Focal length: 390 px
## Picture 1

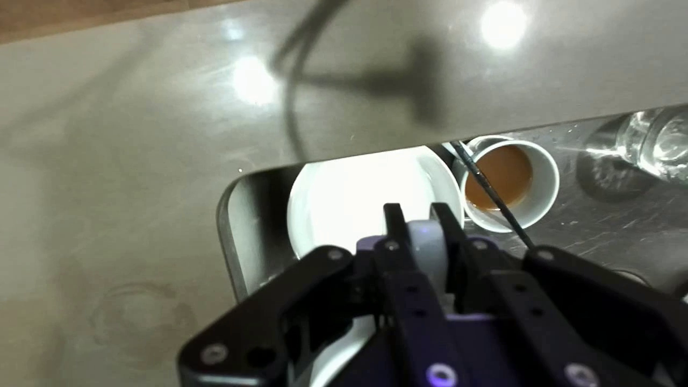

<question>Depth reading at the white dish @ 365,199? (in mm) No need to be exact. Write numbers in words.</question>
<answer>three hundred sixty-two millimetres</answer>
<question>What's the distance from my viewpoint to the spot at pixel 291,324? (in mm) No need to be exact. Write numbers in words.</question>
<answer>one hundred millimetres</answer>
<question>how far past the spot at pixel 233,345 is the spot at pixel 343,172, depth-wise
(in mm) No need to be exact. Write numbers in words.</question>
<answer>two hundred seventy-one millimetres</answer>
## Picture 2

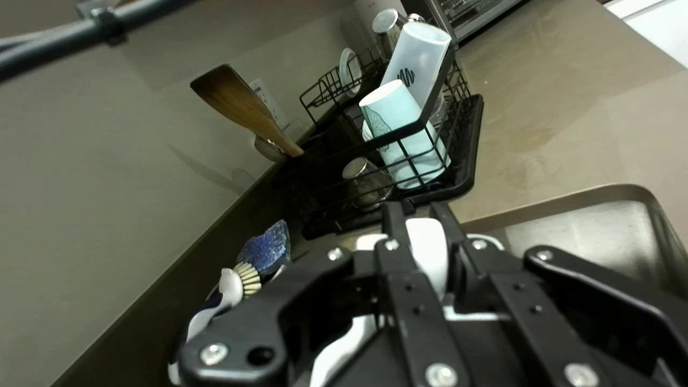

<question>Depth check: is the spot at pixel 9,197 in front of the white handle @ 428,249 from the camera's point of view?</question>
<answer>no</answer>
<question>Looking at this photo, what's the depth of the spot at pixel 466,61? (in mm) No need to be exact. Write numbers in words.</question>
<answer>one thousand one hundred twenty-eight millimetres</answer>
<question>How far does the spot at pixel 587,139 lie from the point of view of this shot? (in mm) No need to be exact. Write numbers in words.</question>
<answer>four hundred sixty-one millimetres</answer>
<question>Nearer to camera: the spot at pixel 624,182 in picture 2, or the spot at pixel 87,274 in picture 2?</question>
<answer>the spot at pixel 624,182 in picture 2</answer>
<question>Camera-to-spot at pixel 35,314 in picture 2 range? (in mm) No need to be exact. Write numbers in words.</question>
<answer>four hundred twenty-six millimetres</answer>
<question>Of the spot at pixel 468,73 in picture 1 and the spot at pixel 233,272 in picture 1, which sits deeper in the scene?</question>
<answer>the spot at pixel 233,272 in picture 1</answer>
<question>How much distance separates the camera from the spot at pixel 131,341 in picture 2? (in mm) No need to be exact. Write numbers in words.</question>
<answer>four hundred eighty-seven millimetres</answer>
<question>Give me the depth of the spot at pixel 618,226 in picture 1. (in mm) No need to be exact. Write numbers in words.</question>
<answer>four hundred forty-one millimetres</answer>
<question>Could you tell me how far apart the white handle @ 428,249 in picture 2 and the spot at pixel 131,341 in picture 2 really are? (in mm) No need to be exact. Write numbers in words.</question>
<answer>four hundred eighty-four millimetres</answer>
